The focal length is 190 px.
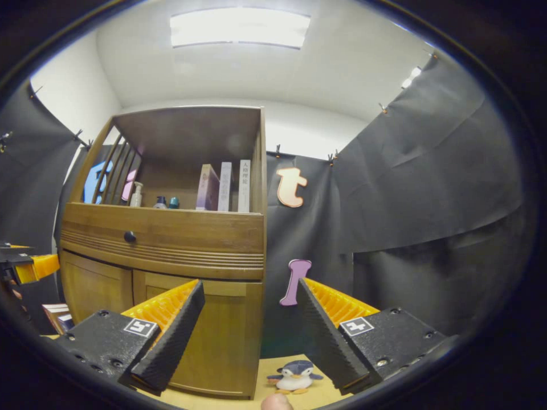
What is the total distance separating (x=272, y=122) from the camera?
1.498 meters

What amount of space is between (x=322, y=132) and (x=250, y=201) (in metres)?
1.402

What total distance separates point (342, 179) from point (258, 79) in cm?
139.9

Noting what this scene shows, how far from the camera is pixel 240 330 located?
0.272 meters

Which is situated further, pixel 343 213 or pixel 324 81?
pixel 324 81

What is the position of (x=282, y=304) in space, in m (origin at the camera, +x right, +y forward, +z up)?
(0.061, 0.793, -0.564)

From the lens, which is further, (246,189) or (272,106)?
(272,106)

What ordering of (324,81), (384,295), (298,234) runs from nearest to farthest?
1. (384,295)
2. (298,234)
3. (324,81)

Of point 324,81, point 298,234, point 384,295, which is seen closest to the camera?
point 384,295

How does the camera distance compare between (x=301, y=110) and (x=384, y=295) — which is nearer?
(x=384, y=295)

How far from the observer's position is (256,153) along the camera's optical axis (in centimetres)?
57.6

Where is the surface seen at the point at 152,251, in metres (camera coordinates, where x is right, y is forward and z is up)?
(-0.221, 0.274, -0.098)

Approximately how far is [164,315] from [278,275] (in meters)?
0.838

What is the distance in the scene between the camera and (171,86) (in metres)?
1.261

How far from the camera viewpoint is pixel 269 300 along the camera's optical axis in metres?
0.794

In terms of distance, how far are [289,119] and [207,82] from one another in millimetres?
940

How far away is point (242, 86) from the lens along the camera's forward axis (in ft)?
4.877

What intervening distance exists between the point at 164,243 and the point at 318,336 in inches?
12.09

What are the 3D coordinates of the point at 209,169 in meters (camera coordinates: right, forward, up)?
(-0.224, 0.611, 0.146)

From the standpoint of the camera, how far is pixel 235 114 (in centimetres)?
51.8

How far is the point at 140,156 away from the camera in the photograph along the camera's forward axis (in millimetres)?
614

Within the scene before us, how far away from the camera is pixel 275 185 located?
1.041m

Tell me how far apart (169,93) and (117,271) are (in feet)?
6.569
